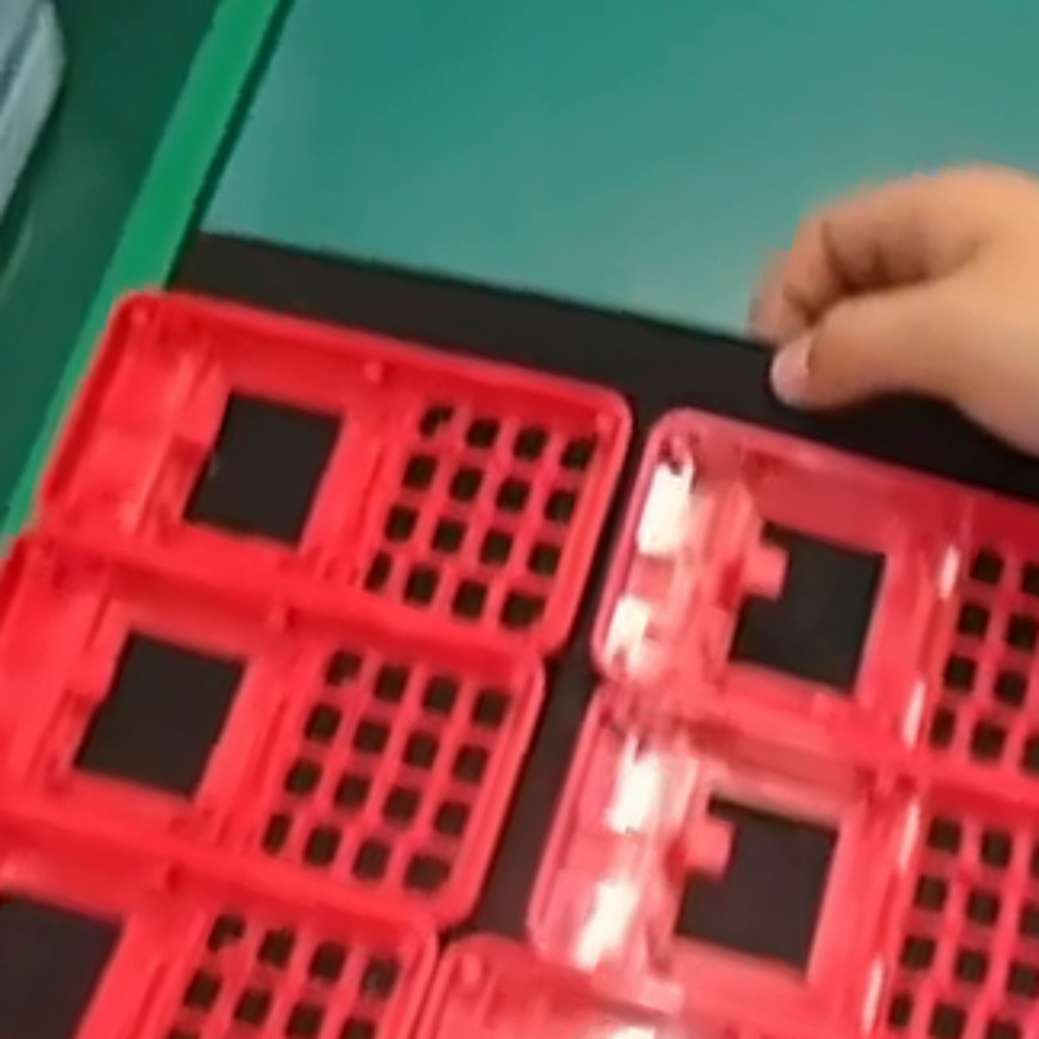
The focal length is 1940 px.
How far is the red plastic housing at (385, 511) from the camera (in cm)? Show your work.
Edge pixels: (73, 397), (603, 531)
Actual span ≈ 12.2 cm
Span in pixels = √((603 - 73)² + (531 - 397)²) = 547 px
Distance from the camera = focal length · actual span / span in pixels = 1940 · 12.2 / 547 = 43.3 cm
